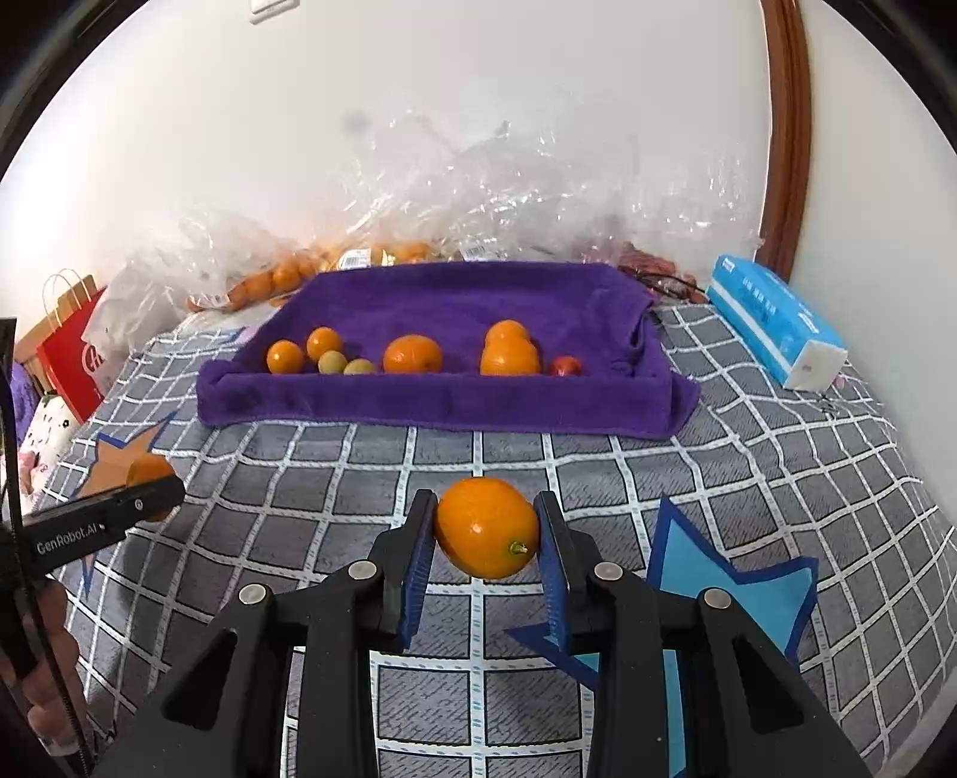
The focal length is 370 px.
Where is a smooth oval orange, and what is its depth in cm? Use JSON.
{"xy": [486, 528], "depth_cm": 9.6}
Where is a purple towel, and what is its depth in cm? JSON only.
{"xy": [586, 312], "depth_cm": 33.1}
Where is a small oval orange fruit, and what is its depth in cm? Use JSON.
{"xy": [284, 358], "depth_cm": 26.5}
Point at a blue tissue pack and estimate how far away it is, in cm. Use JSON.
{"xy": [792, 342], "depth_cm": 22.4}
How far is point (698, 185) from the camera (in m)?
0.368
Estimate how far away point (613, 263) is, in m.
0.372
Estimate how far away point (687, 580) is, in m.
0.144
